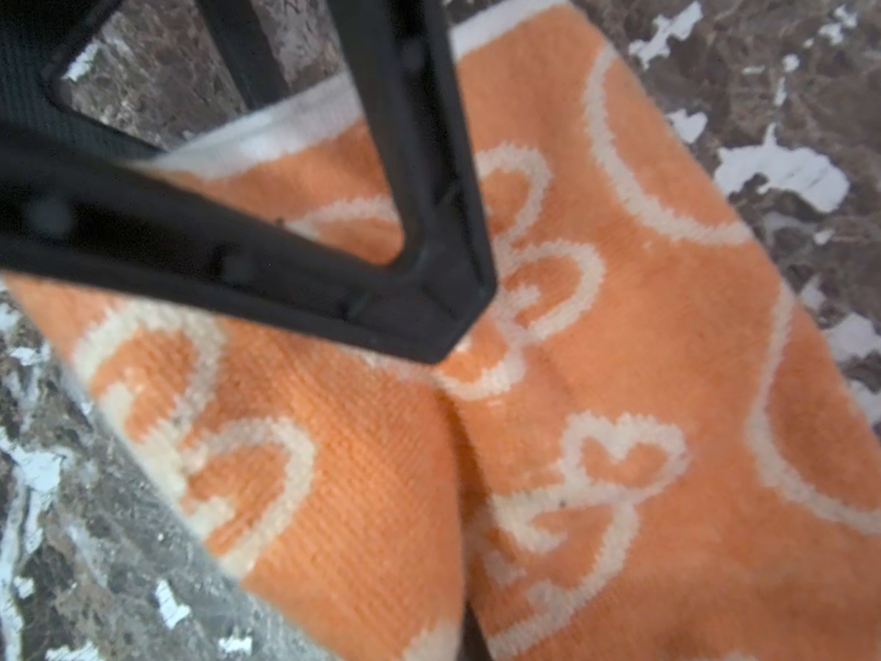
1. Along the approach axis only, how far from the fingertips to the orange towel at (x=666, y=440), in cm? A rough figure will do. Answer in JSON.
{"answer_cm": 2}
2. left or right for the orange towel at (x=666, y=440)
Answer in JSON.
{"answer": "right"}
